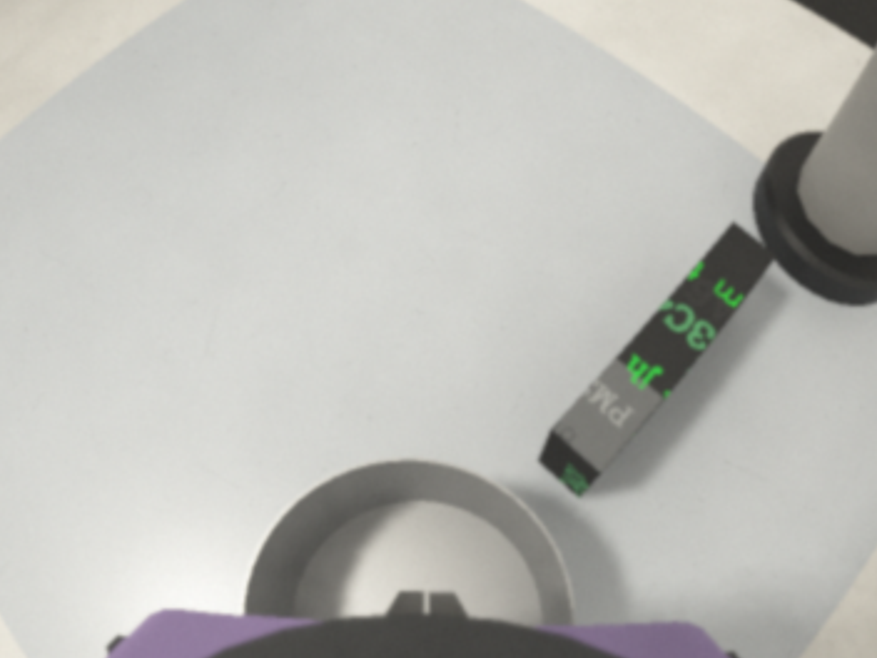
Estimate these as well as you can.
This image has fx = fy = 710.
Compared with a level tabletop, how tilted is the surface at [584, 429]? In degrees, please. 0
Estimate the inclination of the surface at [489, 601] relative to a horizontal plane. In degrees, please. 0
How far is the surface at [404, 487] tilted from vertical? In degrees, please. 5
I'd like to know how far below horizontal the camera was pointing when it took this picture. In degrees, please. 66
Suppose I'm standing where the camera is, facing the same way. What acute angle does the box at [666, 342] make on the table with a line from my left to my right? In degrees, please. 46
